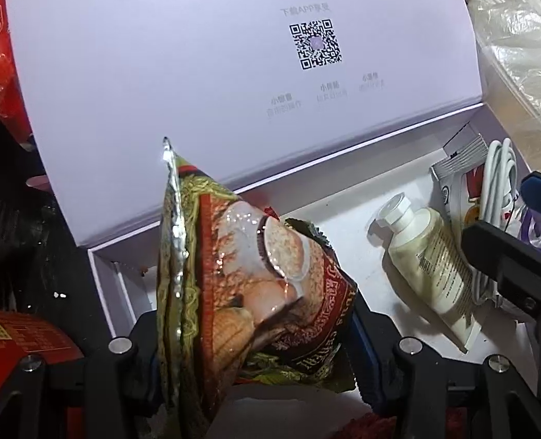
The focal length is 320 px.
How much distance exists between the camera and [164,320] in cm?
6.7

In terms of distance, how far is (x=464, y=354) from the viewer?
0.157 meters

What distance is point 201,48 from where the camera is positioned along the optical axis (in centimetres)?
9.7

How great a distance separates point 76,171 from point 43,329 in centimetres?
9.0

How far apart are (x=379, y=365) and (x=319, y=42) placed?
113 millimetres

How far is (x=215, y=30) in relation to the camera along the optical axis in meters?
0.097

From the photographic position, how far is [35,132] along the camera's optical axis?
0.286ft

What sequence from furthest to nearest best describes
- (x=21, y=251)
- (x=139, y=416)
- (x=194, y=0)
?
(x=21, y=251) > (x=194, y=0) > (x=139, y=416)

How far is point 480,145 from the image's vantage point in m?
0.135

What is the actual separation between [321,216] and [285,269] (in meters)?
0.101

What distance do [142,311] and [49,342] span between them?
52mm

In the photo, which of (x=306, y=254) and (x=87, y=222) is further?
(x=87, y=222)

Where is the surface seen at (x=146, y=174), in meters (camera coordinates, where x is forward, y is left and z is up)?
(0.104, 0.043, 0.015)

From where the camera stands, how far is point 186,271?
7.1 cm

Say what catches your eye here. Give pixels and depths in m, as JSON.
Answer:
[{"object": "green-and-brown snack packet", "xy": [242, 281], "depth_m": 0.072}, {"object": "open lilac box", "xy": [103, 281], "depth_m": 0.106}, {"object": "cream tube", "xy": [429, 266], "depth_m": 0.151}]

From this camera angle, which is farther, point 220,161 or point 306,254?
point 220,161

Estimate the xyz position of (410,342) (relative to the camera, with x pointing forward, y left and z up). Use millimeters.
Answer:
(78, -39, -35)

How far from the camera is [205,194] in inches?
3.16
